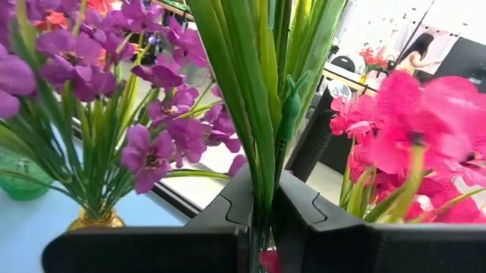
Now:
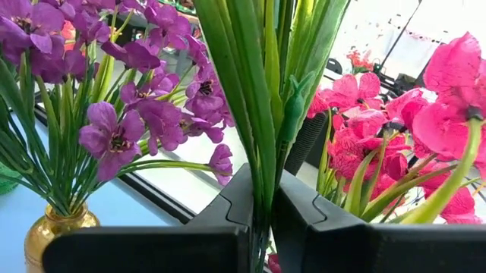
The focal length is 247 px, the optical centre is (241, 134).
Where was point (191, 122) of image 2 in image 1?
[210, 133]
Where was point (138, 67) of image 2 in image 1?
[163, 86]
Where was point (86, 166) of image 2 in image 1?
[115, 175]
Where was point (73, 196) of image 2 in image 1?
[103, 202]
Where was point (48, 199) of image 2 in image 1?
[83, 205]
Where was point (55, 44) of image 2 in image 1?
[94, 71]
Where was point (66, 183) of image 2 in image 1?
[97, 190]
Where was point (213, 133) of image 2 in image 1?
[231, 144]
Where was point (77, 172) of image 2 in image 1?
[107, 180]
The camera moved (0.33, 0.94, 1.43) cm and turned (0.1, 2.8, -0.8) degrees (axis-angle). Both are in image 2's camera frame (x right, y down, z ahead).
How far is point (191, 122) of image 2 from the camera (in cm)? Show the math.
In image 1: (210, 133)
Lens distortion: small
Without the rotation = (210, 133) rotated by (-0.1, -2.8, 0.8) degrees = (198, 133)
Shift in y = 133 - 122 = 11 px
Pixels from centre = 133 - 134 = -1 px
Depth = (focal length * move down - pixels from centre * move ahead) / shift = (247 * 0.94 - (-1) * 1.43) / 11 = (232.18 - (-1.43)) / 11 = 233.61 / 11 = 21.2 cm
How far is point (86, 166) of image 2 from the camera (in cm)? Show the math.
In image 1: (115, 175)
Lens distortion: small
Without the rotation = (115, 175) rotated by (-0.1, -2.8, 0.8) degrees = (99, 175)
Shift in x = 99 - 86 = 13 px
Pixels from centre = 99 - 241 = -142 px
Depth = (focal length * move right - pixels from centre * move ahead) / shift = (247 * 0.33 - (-142) * 1.43) / 13 = (81.51 - (-203.06)) / 13 = 284.57 / 13 = 21.9 cm
